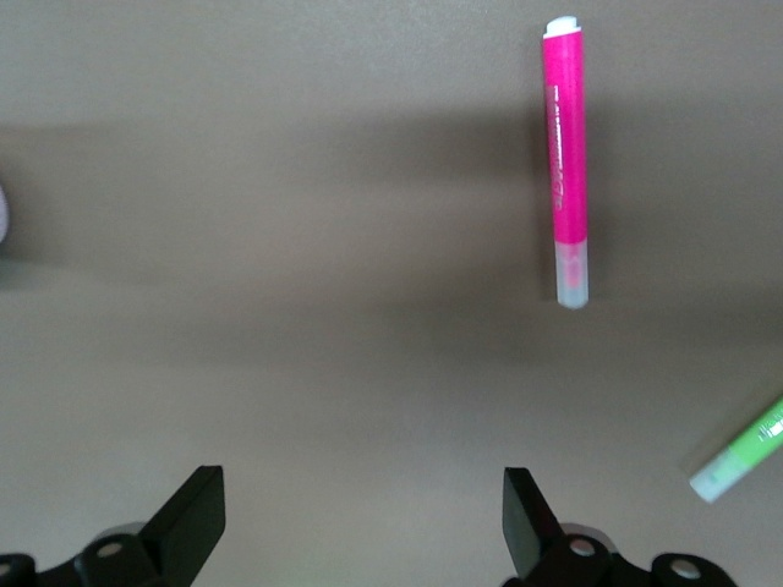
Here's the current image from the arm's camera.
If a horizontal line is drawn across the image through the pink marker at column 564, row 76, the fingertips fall below it.
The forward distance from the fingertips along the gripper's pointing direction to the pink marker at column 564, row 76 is 5.0 cm.
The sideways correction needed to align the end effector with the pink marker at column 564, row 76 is 8.2 cm right.
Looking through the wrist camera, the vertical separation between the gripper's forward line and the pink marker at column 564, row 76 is 15.3 cm up.
